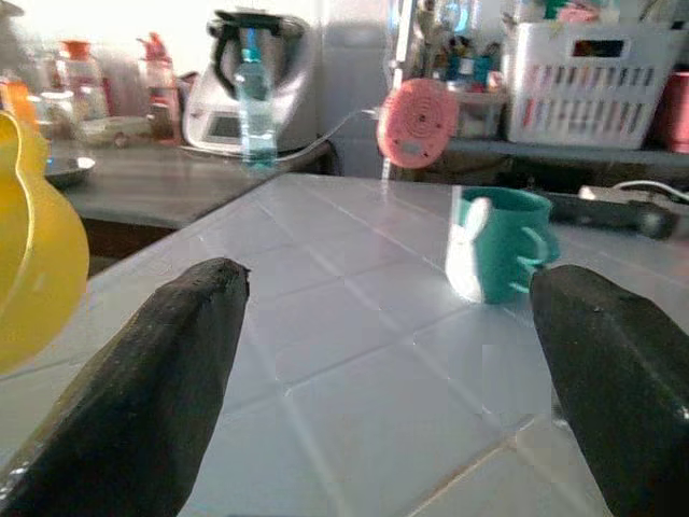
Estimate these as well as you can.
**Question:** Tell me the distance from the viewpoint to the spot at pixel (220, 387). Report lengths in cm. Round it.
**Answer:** 8 cm

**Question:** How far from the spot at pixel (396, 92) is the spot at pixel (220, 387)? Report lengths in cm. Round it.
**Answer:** 73 cm

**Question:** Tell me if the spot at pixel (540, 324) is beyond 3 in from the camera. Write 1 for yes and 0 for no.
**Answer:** 1

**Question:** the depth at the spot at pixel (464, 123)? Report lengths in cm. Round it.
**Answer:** 80 cm

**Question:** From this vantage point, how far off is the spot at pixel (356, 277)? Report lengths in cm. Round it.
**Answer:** 44 cm

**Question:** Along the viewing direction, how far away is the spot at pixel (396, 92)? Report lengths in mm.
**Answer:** 738 mm

